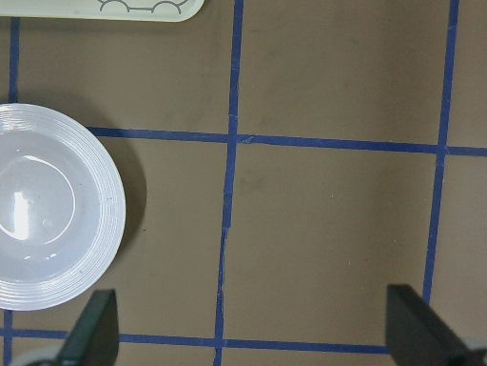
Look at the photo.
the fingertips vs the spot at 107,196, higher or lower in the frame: Lower.
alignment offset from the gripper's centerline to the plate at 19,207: 23.5 centimetres left; 5.1 centimetres down.
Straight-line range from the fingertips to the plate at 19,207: 41.0 centimetres.
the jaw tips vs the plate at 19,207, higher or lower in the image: Lower.
